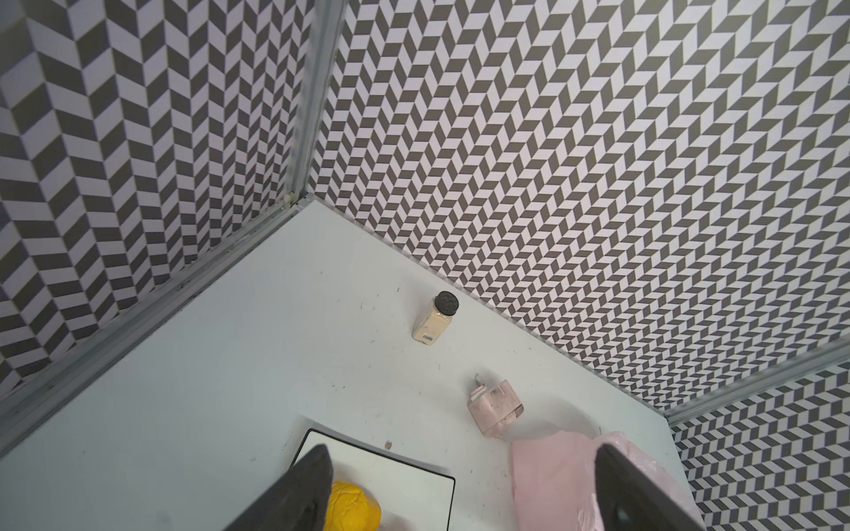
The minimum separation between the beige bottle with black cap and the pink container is 98 millimetres.
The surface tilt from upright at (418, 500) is 83°.
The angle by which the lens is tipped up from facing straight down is 52°.
